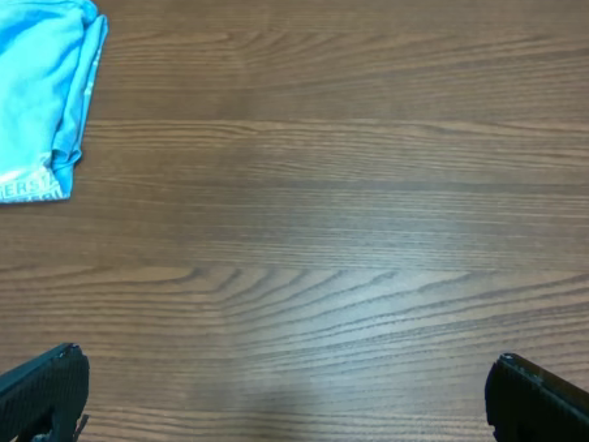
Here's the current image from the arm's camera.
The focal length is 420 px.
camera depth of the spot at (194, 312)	37.4 cm.
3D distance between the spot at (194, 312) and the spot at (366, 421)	17.1 cm.
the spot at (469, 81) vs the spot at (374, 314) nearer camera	The spot at (374, 314).
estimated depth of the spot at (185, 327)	36.9 cm.
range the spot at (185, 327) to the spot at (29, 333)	13.8 cm.
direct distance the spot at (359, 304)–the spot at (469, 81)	27.9 cm.
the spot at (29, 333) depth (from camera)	36.8 cm.
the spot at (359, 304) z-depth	37.6 cm.
